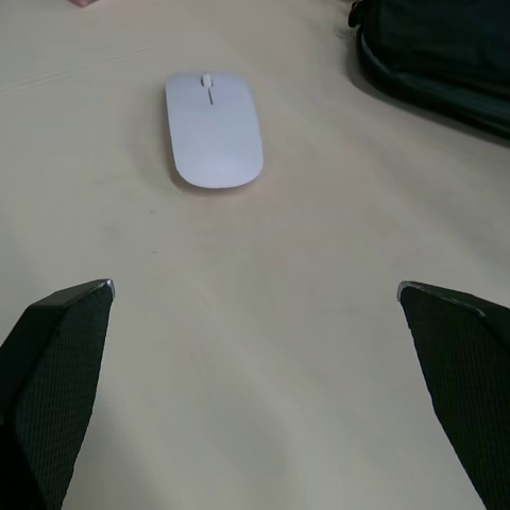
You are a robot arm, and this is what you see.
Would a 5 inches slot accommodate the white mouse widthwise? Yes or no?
Yes.
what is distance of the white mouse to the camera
10.0 inches.
